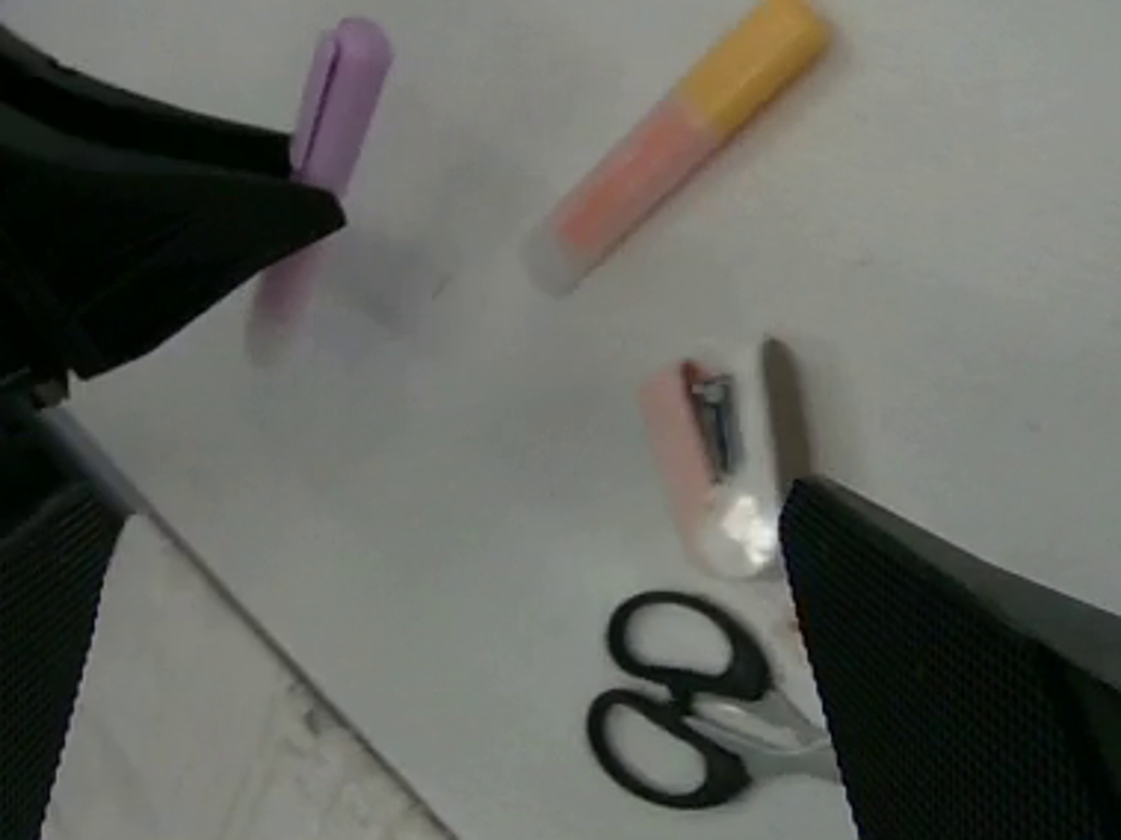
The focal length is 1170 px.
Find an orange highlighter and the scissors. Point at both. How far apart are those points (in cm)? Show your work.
Orange highlighter: at (684, 137), depth ≈ 34.7 cm
Scissors: at (669, 702), depth ≈ 33.1 cm
Gap across the image ≈ 16.4 cm
Depth gap = 34.7 − 33.1 = 1.6 cm
Distance = √(gap across the image² + depth gap²) = √(16.4² + 1.6²) = 16.5 cm
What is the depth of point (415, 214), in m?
0.437
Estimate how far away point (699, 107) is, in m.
0.343
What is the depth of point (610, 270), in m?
0.374
